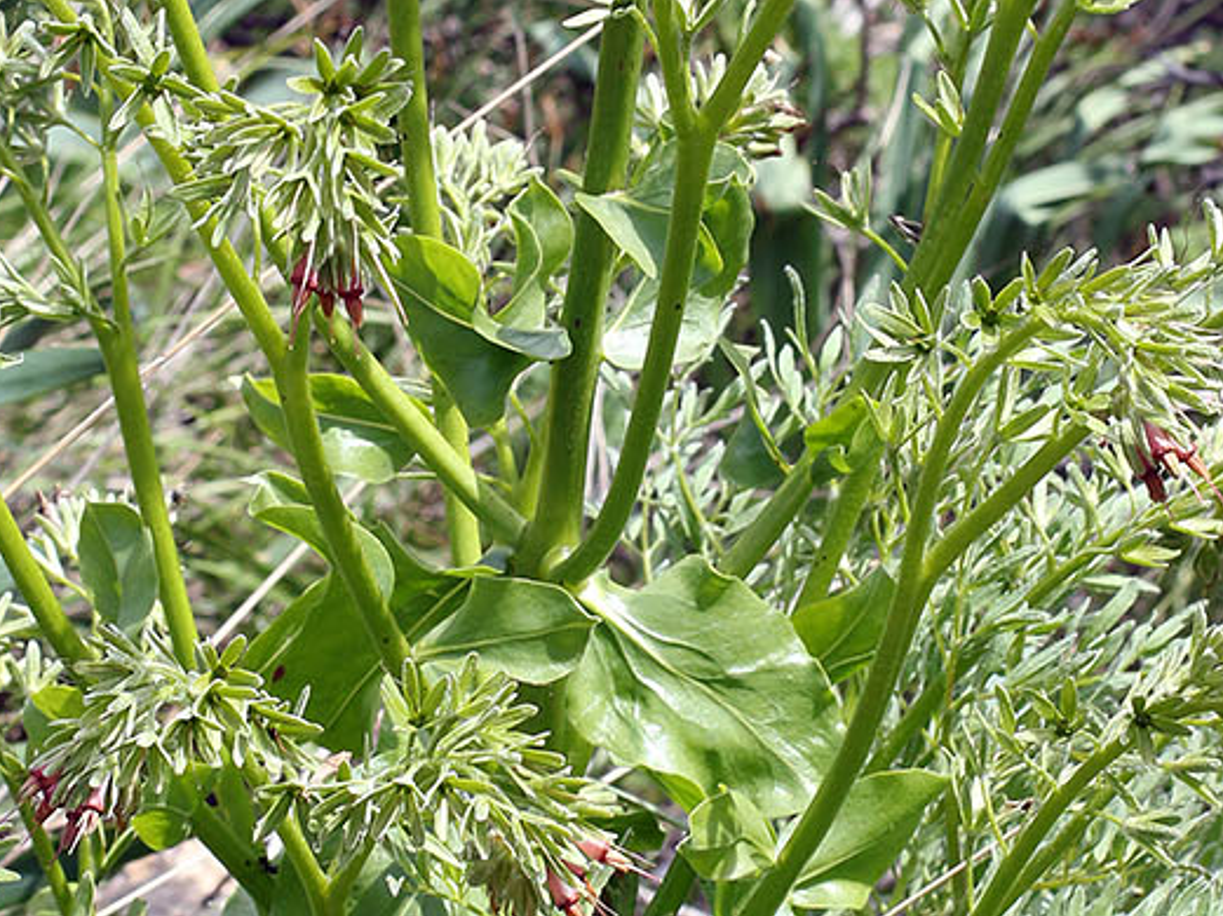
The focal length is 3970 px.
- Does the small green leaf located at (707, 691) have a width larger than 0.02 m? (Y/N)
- Y
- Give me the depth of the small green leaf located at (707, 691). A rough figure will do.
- ~73 cm
